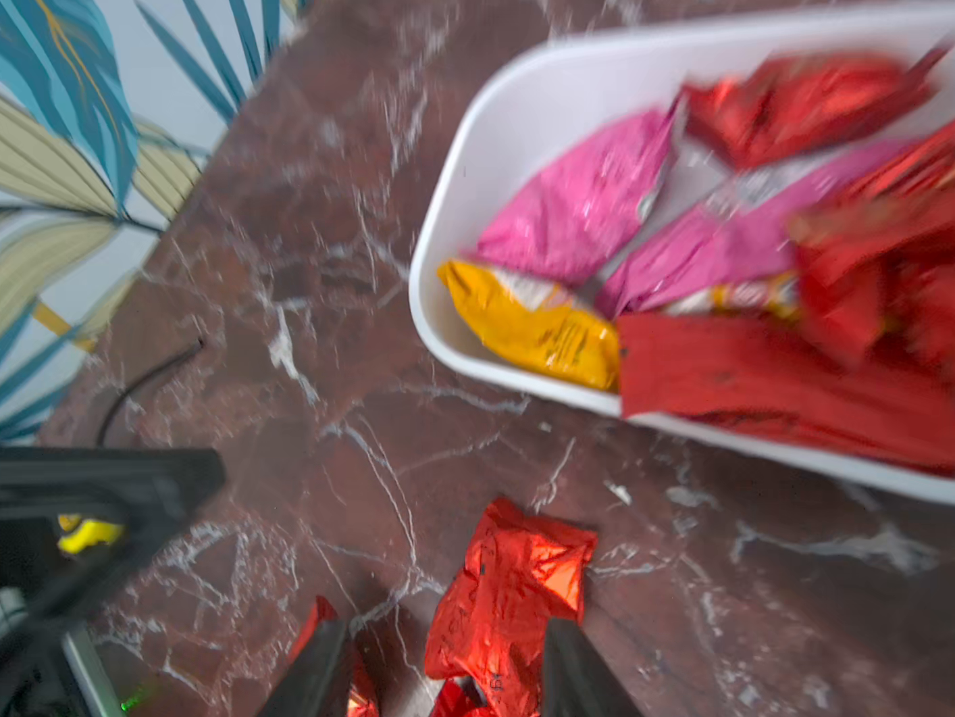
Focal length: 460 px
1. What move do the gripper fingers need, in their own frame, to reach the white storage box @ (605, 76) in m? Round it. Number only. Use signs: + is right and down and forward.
0.08, -0.11, 0.20
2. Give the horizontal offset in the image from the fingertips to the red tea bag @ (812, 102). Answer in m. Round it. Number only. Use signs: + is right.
0.14
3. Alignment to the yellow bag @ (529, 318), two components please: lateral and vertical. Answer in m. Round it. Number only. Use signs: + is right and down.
0.04, -0.02
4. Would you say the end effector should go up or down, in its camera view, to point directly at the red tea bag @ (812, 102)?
up
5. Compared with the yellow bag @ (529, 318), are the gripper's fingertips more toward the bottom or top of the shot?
bottom
